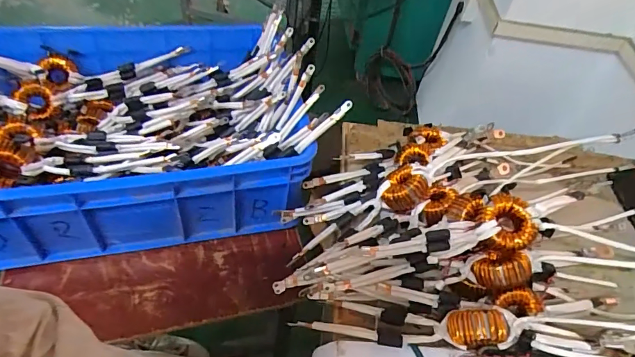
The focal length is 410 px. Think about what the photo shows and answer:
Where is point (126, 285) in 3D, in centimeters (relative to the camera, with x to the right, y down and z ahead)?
(-33.1, 18.5, 71.7)

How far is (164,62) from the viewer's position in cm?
89.3

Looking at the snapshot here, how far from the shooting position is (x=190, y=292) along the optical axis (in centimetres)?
72.4

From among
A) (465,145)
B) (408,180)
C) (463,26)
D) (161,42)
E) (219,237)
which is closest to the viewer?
(408,180)

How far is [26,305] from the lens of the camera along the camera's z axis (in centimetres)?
33.7

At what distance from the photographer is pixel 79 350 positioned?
347 mm

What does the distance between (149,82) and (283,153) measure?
1.203 feet

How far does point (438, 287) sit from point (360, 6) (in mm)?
1215

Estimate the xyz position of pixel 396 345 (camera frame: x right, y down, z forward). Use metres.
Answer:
(0.105, 0.222, 0.549)

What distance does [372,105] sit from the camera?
2234 millimetres

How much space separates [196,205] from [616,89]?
1.277 m

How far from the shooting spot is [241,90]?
2.844ft

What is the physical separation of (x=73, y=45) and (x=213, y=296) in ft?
1.972

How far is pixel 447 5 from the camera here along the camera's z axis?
1.645 metres

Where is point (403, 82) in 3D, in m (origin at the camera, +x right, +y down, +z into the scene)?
(0.430, -0.475, 2.059)

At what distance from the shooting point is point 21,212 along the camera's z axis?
60.3cm

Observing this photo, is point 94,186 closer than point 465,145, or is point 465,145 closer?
point 94,186

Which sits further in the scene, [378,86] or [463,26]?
[378,86]

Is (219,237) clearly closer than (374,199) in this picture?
No

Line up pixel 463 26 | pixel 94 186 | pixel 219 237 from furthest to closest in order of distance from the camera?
1. pixel 463 26
2. pixel 219 237
3. pixel 94 186

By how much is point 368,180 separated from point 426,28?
1254mm

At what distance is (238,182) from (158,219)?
0.161m

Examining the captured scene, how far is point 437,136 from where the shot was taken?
0.850m
